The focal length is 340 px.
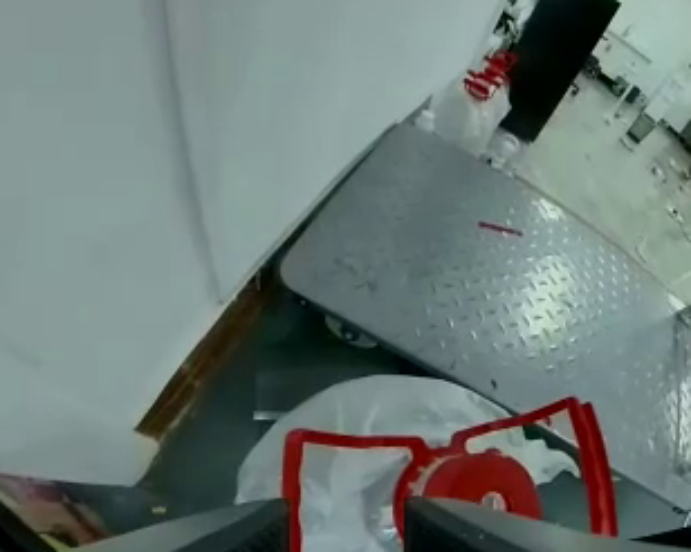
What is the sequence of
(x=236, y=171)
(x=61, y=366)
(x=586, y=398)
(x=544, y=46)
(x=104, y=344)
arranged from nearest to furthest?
1. (x=61, y=366)
2. (x=104, y=344)
3. (x=236, y=171)
4. (x=586, y=398)
5. (x=544, y=46)

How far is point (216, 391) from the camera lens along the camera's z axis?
0.583 m

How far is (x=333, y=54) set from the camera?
19.16 inches

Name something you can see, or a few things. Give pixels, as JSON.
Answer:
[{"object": "jug", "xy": [395, 447]}, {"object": "red cap", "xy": [485, 488]}]

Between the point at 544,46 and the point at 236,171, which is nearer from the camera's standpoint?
the point at 236,171

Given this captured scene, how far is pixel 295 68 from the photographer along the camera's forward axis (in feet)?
1.382

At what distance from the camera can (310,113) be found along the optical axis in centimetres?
52.1

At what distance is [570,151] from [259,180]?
2694mm

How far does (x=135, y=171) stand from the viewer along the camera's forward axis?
285 mm

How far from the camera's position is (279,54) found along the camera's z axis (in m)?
0.379

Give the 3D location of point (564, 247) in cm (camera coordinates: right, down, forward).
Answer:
(54.4, -8.6, 76.8)

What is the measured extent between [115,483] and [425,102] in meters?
1.344

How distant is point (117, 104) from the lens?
0.233 metres

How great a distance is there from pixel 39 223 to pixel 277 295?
51.1cm

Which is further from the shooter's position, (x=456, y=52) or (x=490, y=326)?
(x=456, y=52)

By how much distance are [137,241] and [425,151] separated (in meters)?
0.732

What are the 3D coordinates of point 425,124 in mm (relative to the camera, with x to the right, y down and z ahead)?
(242, -474, 1018)

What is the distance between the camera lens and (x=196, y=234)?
41.2 cm
